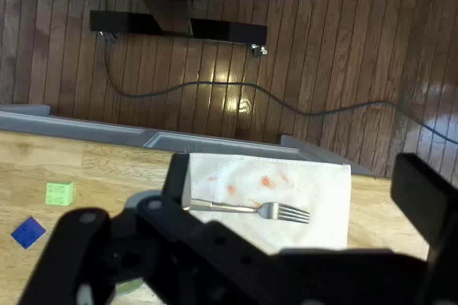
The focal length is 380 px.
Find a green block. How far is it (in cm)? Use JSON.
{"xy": [58, 190], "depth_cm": 56.1}
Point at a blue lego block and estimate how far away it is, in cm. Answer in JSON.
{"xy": [28, 231], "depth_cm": 56.2}
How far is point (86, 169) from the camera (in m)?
0.563
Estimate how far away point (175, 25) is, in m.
1.105
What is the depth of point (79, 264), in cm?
9.0
